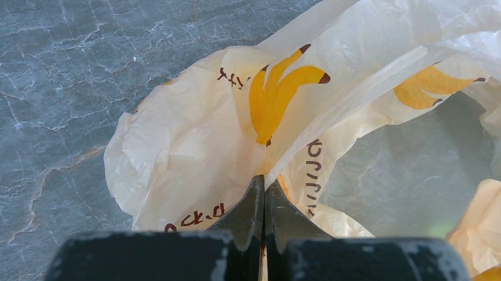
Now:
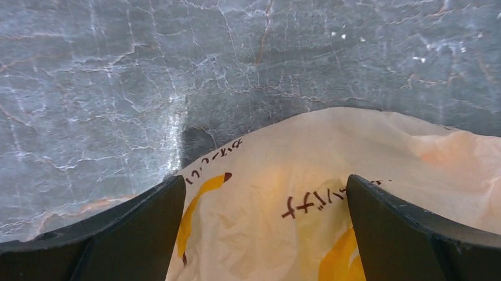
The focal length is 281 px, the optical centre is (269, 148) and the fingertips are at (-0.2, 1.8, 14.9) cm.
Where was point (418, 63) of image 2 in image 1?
[311, 1]
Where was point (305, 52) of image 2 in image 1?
[227, 8]
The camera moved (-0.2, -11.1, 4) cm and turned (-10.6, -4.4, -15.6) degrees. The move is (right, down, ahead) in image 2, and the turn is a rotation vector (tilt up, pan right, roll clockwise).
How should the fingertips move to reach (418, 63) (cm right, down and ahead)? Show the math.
Match in image 1: (311, 1)
Lens distortion: small
Without the rotation = (311, 1) rotated by (10.6, 4.4, 15.6) degrees = (391, -53)
Disparity in y = -53 − 63 = -116 px
Pixels from centre = -53 − 148 = -201 px
Depth = (focal length × move down − pixels from centre × move ahead) ÷ disparity = (281 × (-11.1) − (-201) × 4) ÷ (-116) = (-3119.1 − (-804)) ÷ (-116) = -2315.1 ÷ (-116) = 20.0 cm
Right of the camera = (x − centre x) × depth ÷ focal length = (418 − 269) × 20.0 ÷ 281 = 10.6 cm
Down from the camera = (y − centre y) × depth ÷ focal length = (63 − 148) × 20.0 ÷ 281 = -6.0 cm
Offset = (right, down, depth) − fingertips = (10.6, -6.0, 20.0) − (-0.2, 1.8, 14.9) = (10.8, -7.8, 5.1) cm
If I closed now, would that point be between the fingertips? no
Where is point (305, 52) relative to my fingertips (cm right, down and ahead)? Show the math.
Match in image 1: (227, 8)
Lens distortion: small
Without the rotation = (227, 8) rotated by (10.6, 4.4, 15.6) degrees = (296, -67)
Disparity in y = -67 − 52 = -119 px
Pixels from centre = -67 − 148 = -215 px
Depth = (focal length × move down − pixels from centre × move ahead) ÷ disparity = (281 × (-11.1) − (-215) × 4) ÷ (-119) = (-3119.1 − (-860)) ÷ (-119) = -2259.1 ÷ (-119) = 19.0 cm
Right of the camera = (x − centre x) × depth ÷ focal length = (305 − 269) × 19.0 ÷ 281 = 2.4 cm
Down from the camera = (y − centre y) × depth ÷ focal length = (52 − 148) × 19.0 ÷ 281 = -6.5 cm
Offset = (right, down, depth) − fingertips = (2.4, -6.5, 19.0) − (-0.2, 1.8, 14.9) = (2.6, -8.3, 4.1) cm
If I closed now, would that point be between the fingertips? no
